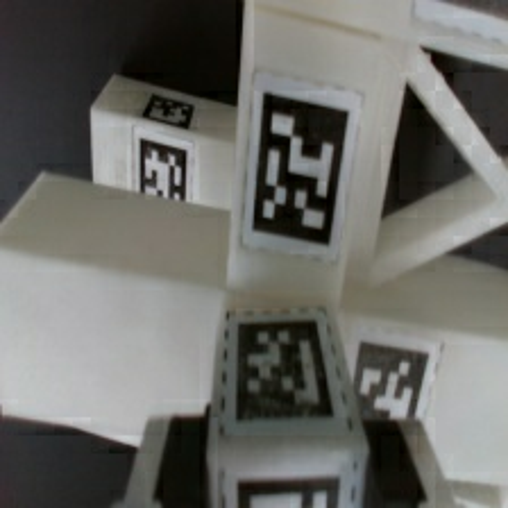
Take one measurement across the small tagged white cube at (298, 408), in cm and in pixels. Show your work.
Actual size ≈ 2.7 cm
Endpoints: (212, 408), (354, 408)
Apparent size = 354 - 212 = 142 px
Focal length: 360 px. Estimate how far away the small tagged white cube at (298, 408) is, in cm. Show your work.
Depth = focal length · actual size / apparent size = 360 · 2.7 / 142 = 6.8 cm
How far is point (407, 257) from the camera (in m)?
0.11
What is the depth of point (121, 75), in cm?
18.1
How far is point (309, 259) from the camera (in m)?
0.09
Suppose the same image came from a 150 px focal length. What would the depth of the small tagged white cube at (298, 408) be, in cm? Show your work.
Depth = focal length · actual size / apparent size = 150 · 2.7 / 142 = 2.9 cm
